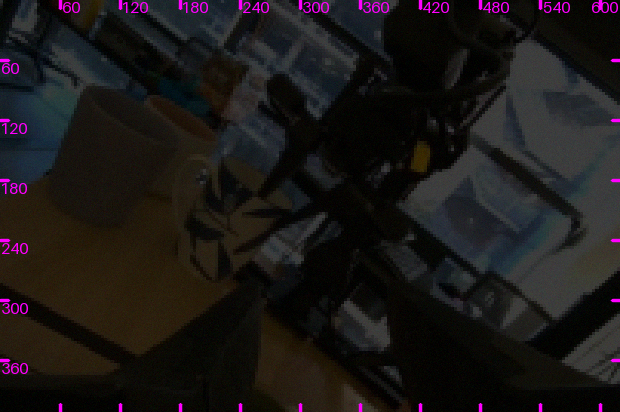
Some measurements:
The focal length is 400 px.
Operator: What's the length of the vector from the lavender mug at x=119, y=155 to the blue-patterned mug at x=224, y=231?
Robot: About 10.8 cm.
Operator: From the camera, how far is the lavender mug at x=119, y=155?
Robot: About 31.5 cm.
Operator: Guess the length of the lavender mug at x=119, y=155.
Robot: About 11.8 cm.
